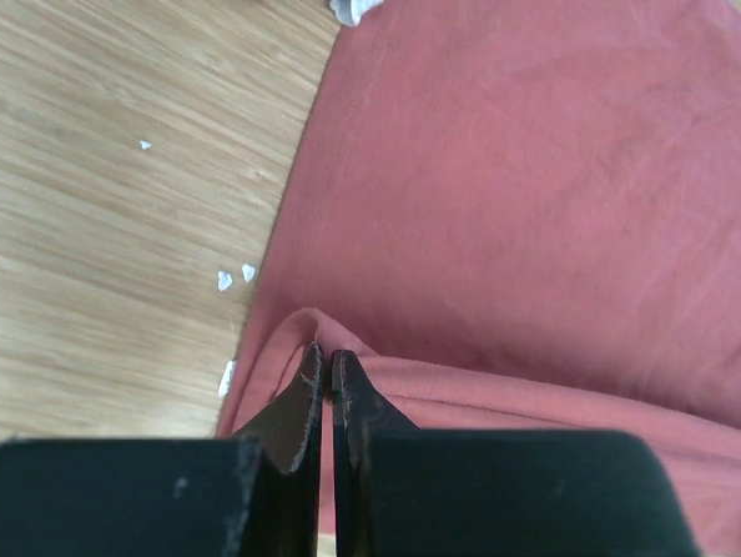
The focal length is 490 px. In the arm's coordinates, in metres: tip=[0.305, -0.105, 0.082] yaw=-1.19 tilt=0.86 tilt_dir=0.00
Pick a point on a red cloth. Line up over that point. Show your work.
Red cloth: at (512, 209)
Spot straight below the gripper: (274, 333)
Gap right in the image ≈ 0.129 m
Gap up in the image ≈ 0.057 m
Image right, in the arm's axes = (cos(yaw), sin(yaw)) = (cos(-1.19), sin(-1.19)) = (0.372, -0.928)
Image up, in the arm's axes = (-sin(yaw), cos(yaw)) = (0.928, 0.372)
Move = gap right × image right + gap up × image up = 0.129 × (0.372, -0.928) + 0.057 × (0.928, 0.372) = (0.101, -0.099) m
Target = tip + move = (0.305, -0.105) + (0.101, -0.099) = (0.406, -0.204) m
Distance to move = √(0.101² + (-0.099)²) = 0.141 m
Lined up before the move (within 0.02 m)? 0.141 ≥ 0.02, so no
